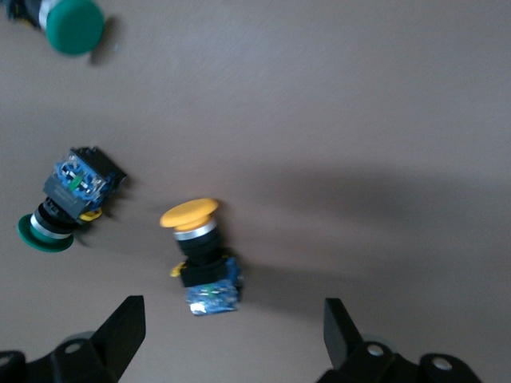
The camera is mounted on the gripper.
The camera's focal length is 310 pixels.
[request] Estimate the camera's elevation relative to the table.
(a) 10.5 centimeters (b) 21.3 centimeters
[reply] (b) 21.3 centimeters
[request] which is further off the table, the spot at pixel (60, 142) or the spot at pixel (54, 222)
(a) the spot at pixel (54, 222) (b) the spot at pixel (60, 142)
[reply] (a) the spot at pixel (54, 222)
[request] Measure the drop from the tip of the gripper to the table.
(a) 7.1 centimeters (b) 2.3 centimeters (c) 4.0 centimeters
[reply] (a) 7.1 centimeters
